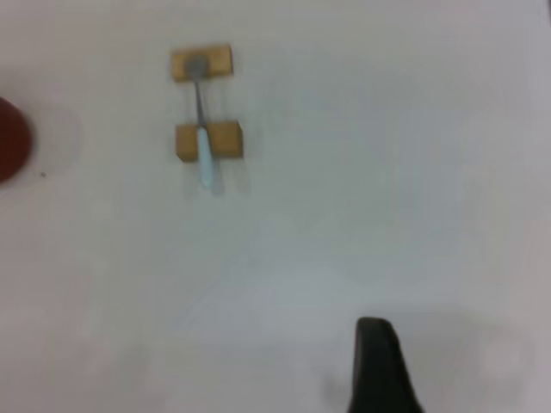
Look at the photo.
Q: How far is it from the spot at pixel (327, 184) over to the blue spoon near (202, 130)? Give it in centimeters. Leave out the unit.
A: 12.6
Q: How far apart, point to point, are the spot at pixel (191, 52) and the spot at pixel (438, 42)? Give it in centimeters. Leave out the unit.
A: 24.3
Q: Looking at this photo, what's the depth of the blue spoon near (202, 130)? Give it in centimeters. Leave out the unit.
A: 47.8
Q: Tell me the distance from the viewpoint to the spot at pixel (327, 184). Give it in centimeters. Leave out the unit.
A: 49.3
